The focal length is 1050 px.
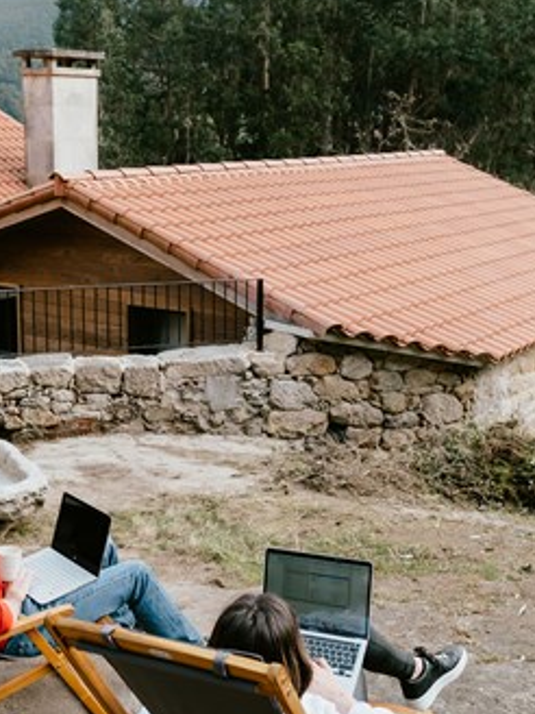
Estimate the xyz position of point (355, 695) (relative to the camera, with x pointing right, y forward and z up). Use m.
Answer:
(0.26, 3.17, -1.01)

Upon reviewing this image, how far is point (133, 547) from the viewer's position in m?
5.41

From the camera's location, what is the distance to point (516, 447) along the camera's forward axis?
26.2 feet

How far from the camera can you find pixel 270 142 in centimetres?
2889

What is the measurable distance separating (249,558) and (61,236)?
7585 millimetres

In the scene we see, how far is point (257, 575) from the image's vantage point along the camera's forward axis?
5.08 metres

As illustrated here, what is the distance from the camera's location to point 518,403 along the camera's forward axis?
1014 centimetres

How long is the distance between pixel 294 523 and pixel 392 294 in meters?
4.55

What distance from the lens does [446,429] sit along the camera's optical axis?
8.88 metres

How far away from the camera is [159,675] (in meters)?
2.25

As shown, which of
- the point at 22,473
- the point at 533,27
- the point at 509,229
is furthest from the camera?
the point at 533,27

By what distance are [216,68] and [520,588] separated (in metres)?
25.7

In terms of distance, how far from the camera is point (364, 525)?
6.18m

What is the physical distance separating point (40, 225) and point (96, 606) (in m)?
9.51

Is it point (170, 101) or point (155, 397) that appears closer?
point (155, 397)

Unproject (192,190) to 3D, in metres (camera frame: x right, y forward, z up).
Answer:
(-0.87, 12.06, 1.92)

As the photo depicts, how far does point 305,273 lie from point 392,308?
0.98 metres

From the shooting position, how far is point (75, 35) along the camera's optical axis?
96.8 ft

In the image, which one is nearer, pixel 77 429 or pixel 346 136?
pixel 77 429

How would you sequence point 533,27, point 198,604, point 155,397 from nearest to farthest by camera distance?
point 198,604 → point 155,397 → point 533,27

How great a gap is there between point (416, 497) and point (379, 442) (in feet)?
5.40

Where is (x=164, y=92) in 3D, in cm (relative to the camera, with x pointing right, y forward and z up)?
(-292, 2942, 747)

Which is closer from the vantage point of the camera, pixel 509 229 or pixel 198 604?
pixel 198 604
